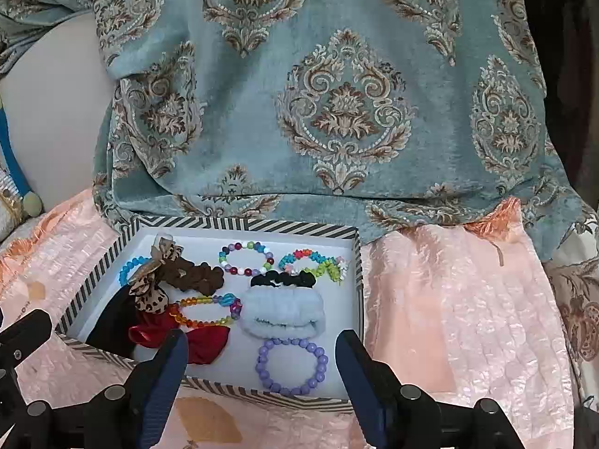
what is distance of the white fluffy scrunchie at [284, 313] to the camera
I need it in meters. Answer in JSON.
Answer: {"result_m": 0.266}
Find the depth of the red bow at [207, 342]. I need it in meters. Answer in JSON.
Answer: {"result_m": 0.270}
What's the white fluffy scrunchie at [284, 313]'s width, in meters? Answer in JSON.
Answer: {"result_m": 0.051}
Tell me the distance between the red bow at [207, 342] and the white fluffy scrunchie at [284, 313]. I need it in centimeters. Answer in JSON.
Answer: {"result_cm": 8.1}
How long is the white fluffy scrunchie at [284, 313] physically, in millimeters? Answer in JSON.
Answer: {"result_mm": 78}
